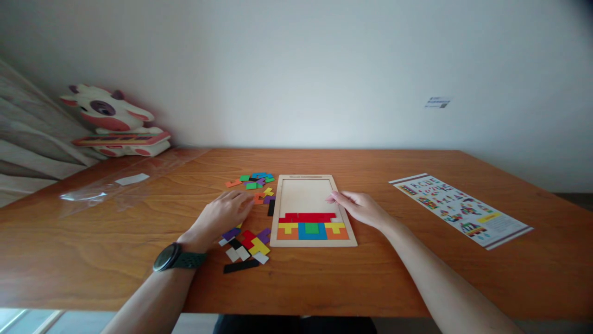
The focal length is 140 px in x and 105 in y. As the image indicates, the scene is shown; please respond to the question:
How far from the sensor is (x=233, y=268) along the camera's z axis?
0.858 feet

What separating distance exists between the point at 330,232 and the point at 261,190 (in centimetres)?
23.3

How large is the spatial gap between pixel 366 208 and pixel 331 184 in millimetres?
172

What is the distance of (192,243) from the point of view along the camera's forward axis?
248 mm

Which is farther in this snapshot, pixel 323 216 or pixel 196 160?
pixel 196 160

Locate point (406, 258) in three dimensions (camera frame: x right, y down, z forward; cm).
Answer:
(18.9, 20.3, 24.3)

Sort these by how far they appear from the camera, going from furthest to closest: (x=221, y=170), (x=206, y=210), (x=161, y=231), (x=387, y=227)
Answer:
(x=221, y=170), (x=161, y=231), (x=206, y=210), (x=387, y=227)

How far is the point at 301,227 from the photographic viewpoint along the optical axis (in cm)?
32.7

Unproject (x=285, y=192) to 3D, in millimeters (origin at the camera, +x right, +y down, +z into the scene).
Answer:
(-25, 97, 422)

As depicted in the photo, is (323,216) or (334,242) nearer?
(334,242)

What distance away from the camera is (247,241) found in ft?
0.985

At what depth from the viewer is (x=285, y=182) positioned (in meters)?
0.460

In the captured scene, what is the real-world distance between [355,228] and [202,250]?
30.9 cm

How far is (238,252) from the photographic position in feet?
0.922

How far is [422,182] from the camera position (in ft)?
1.563

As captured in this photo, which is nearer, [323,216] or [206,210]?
[206,210]

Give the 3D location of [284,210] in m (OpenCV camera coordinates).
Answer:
(-0.024, 0.143, 0.367)

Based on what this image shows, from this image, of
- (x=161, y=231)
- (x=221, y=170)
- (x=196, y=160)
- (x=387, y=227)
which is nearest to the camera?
(x=387, y=227)

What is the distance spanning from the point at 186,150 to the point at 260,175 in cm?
45.7

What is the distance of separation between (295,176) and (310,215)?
17.9 centimetres

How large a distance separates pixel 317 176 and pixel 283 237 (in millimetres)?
262

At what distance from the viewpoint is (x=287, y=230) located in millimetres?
321

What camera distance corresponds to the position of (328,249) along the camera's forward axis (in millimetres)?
286
